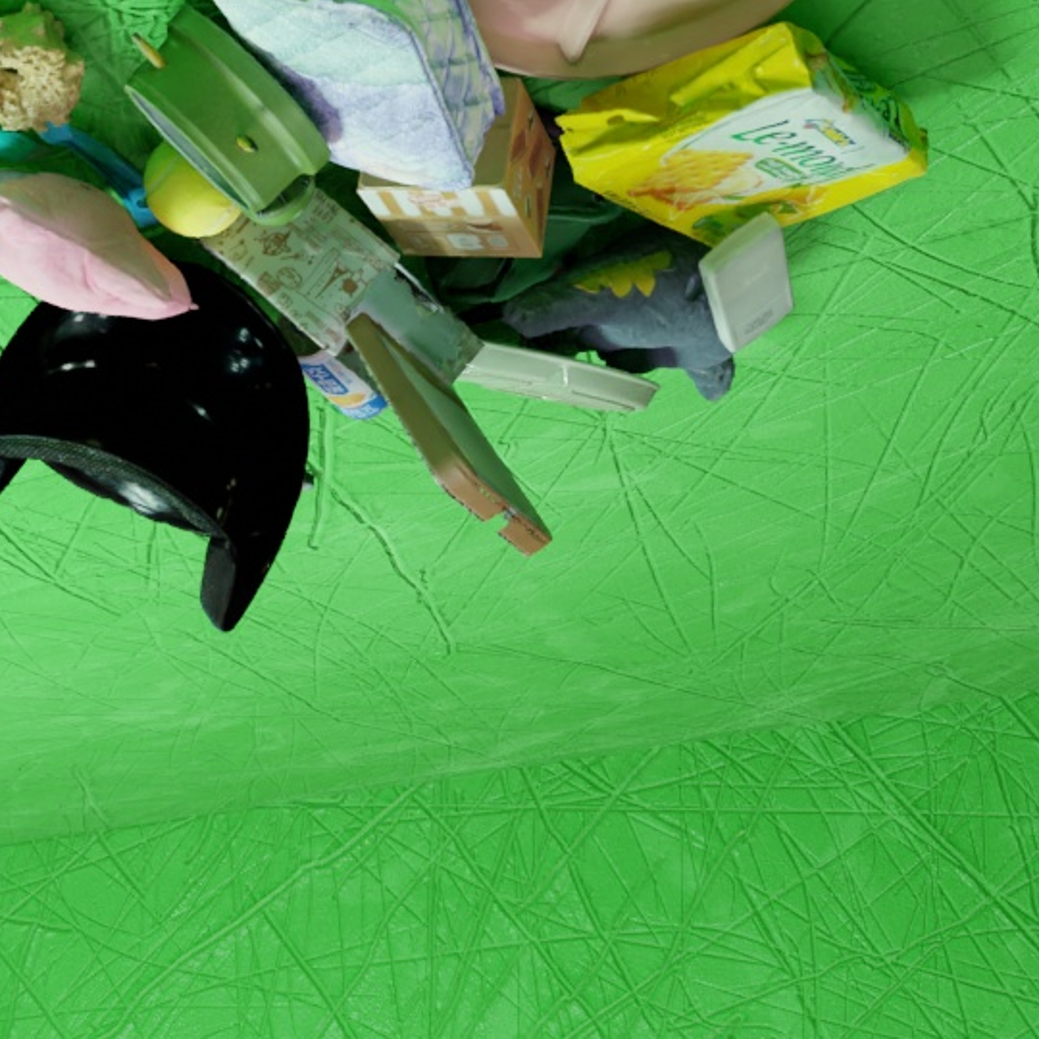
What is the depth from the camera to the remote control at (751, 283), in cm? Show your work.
Edge pixels: (767, 212), (735, 353)
Physical size across the line of sight ≈ 9.7 cm
Size in the image = √((767 − 735)² + (353 − 212)²) = 145 px
Focal length ≈ 1770 px
Depth = focal length × physical size ÷ size in the image = 1770 × 9.7 ÷ 145 = 118.4 cm
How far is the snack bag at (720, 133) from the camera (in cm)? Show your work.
Edge pixels: (595, 192), (882, 86)
Physical size across the line of sight ≈ 18.8 cm
Size in the image = √((882 − 595)² + (192 − 86)²) = 306 px
Depth = focal length × physical size ÷ size in the image = 1770 × 18.8 ÷ 306 = 108.7 cm
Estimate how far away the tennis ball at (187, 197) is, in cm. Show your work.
Edge pixels: (149, 157), (230, 228)
Physical size across the line of sight ≈ 6.7 cm
Size in the image = √((230 − 149)² + (228 − 157)²) = 108 px
Depth = focal length × physical size ÷ size in the image = 1770 × 6.7 ÷ 108 = 109.8 cm
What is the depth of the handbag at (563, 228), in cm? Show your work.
Edge pixels: (438, 296), (593, 192)
Physical size across the line of sight ≈ 12.7 cm
Size in the image = √((593 − 438)² + (296 − 192)²) = 187 px
Depth = focal length × physical size ÷ size in the image = 1770 × 12.7 ÷ 187 = 120.2 cm
